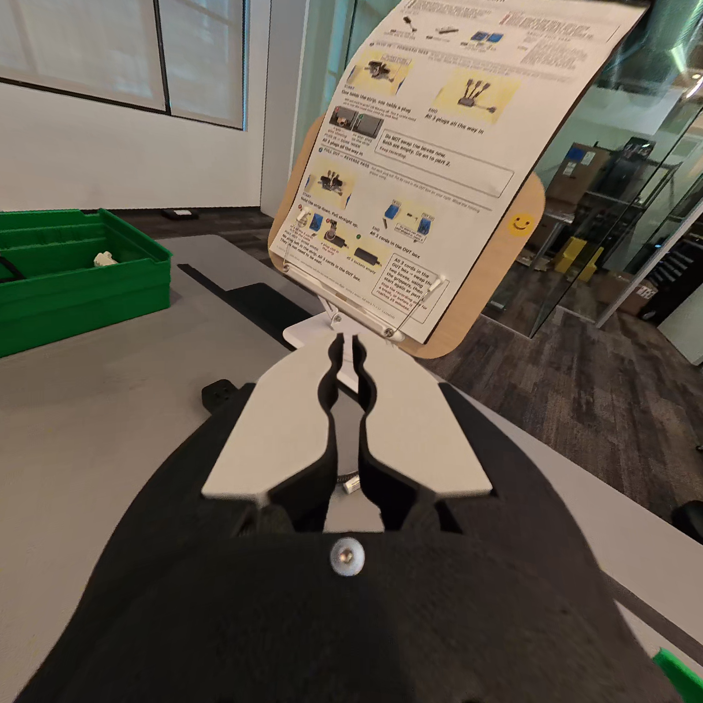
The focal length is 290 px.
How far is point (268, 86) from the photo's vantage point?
2.820m

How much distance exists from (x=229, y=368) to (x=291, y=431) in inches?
15.95

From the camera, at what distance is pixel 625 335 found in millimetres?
3159

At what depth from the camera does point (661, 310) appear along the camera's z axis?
360.9 cm

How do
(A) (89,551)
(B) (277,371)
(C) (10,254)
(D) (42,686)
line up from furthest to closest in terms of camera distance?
(C) (10,254), (A) (89,551), (B) (277,371), (D) (42,686)

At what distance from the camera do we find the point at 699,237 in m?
3.443

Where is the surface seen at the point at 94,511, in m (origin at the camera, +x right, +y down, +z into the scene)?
(-0.237, 0.147, 0.271)

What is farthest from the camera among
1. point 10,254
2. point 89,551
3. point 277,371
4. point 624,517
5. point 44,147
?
point 44,147

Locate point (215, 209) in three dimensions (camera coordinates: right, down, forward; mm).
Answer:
(-1452, -1506, 3139)

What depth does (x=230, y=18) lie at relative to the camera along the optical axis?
2426 millimetres

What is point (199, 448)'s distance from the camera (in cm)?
7.4

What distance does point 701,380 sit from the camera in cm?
269.7

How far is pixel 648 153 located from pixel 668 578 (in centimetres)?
571.0

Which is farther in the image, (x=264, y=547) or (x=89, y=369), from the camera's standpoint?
(x=89, y=369)

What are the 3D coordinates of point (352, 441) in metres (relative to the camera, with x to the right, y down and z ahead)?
(0.002, 0.122, 0.401)

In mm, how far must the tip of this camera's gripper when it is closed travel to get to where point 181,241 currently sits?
768

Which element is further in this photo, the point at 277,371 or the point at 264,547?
the point at 277,371

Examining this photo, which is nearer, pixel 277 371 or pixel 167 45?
pixel 277 371

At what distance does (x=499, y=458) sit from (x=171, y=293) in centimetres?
62.8

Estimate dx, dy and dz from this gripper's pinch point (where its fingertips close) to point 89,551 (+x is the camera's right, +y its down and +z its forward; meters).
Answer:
(-0.220, 0.175, 0.104)

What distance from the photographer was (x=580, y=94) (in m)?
0.295

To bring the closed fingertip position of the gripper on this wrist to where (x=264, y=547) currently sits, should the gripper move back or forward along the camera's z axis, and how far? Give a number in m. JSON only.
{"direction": "back", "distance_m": 0.094}

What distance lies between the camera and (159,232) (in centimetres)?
239.0

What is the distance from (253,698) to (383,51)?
0.552 metres

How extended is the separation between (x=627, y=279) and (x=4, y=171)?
19.179ft

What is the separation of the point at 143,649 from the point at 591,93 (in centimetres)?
683.1

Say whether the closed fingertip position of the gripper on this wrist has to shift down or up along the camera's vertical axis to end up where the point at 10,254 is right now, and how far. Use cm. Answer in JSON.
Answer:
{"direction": "up", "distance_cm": 14.5}
